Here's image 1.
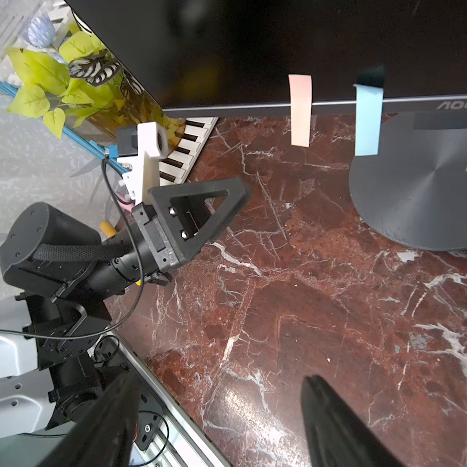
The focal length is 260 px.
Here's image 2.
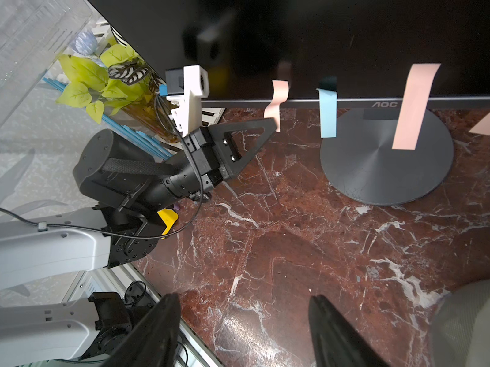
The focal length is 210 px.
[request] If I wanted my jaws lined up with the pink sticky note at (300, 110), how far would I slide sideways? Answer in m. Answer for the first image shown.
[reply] right by 0.078
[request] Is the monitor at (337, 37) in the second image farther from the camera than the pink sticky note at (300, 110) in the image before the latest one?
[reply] no
